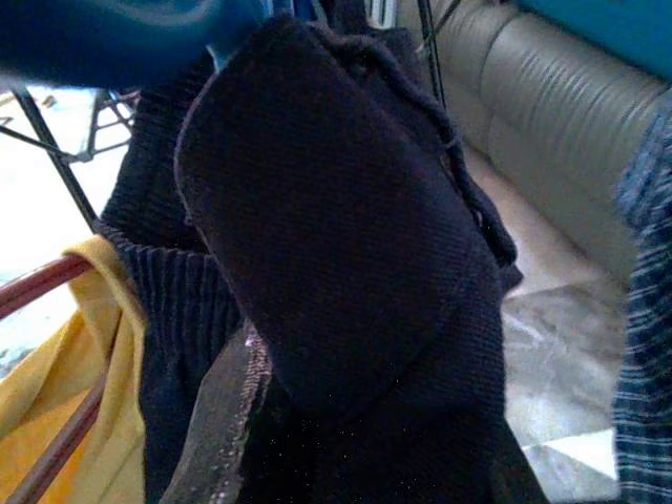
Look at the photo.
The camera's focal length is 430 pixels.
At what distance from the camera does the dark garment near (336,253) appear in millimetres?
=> 56
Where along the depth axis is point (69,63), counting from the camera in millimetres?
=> 67
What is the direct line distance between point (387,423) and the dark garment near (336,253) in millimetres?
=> 24
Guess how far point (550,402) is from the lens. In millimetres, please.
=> 723
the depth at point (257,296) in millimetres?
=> 60
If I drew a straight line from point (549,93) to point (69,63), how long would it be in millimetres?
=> 918
